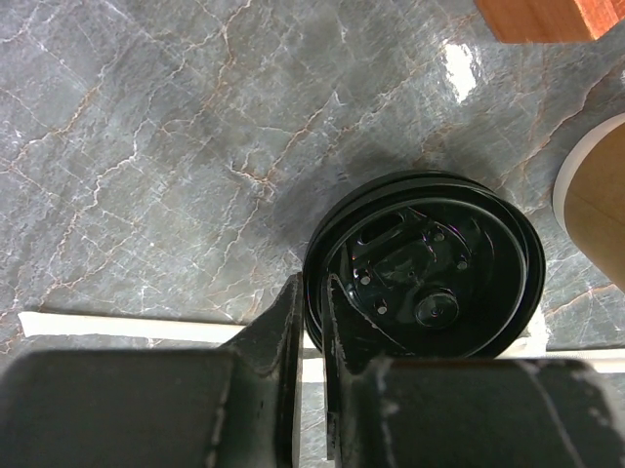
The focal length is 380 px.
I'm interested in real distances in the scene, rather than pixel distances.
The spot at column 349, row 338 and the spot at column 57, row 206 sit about 5in from each other.
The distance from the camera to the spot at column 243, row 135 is 6in.
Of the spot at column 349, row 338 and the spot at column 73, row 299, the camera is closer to the spot at column 349, row 338.
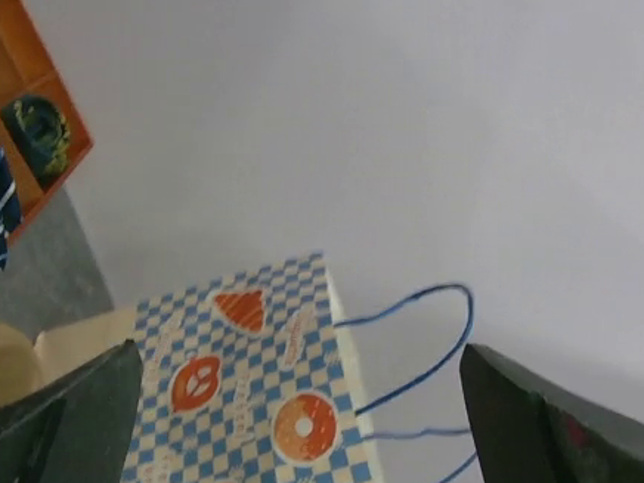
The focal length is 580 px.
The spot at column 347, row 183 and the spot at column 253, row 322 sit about 11in from each other.
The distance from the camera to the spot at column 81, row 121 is 26in.
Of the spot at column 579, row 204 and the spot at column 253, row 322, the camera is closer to the spot at column 253, row 322.
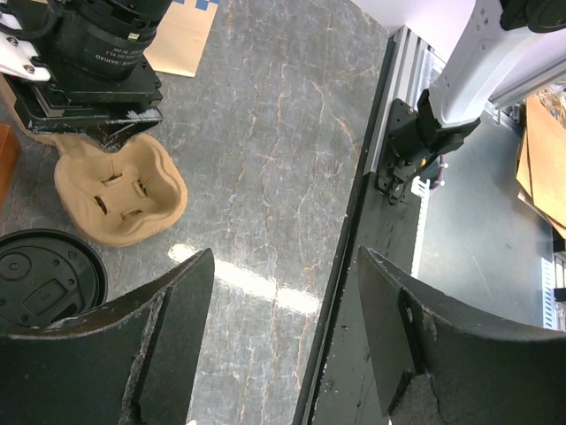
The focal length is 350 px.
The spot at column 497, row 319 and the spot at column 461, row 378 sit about 1in from each other.
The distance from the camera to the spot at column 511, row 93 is 31in.
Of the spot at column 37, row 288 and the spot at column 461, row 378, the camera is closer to the spot at column 461, row 378.
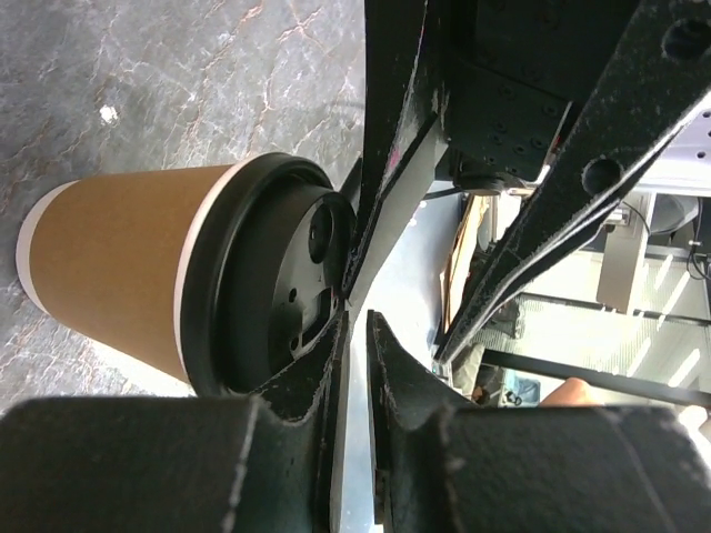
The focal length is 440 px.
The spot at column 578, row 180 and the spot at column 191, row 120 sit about 8in from each other.
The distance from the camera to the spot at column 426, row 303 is 30in.
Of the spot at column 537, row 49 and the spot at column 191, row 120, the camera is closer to the spot at column 537, row 49.
